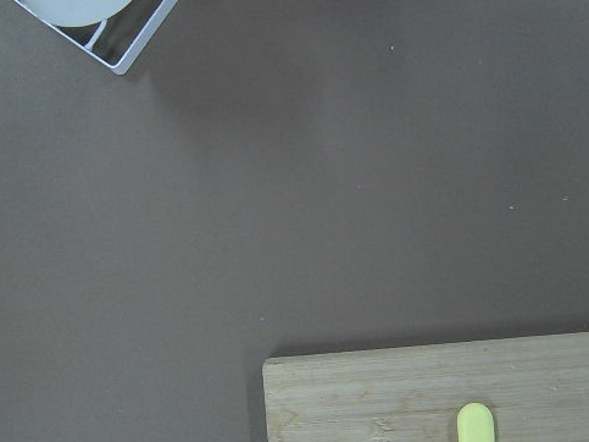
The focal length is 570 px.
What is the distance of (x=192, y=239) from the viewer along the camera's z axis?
15.26 inches

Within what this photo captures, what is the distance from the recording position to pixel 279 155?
0.390m

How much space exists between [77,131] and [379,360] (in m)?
0.259

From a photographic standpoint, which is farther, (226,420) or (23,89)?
(23,89)

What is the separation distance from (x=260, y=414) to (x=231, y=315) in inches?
2.68

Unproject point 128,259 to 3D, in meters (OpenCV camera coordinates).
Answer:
(-0.114, 0.026, 0.389)

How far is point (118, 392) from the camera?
1.249 ft

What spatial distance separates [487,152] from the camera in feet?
1.253

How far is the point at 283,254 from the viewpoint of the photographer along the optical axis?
0.383 metres

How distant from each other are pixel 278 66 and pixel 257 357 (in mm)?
199

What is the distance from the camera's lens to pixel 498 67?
387 millimetres

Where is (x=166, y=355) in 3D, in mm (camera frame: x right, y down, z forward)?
(-86, 91, 381)

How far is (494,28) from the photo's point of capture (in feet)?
1.278

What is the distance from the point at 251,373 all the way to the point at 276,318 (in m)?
0.040

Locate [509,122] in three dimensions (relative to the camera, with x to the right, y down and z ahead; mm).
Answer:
(145, -66, 383)

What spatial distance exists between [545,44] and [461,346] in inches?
8.31

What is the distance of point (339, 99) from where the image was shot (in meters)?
0.391

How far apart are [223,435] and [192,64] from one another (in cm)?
25.4

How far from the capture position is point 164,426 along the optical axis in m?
0.377
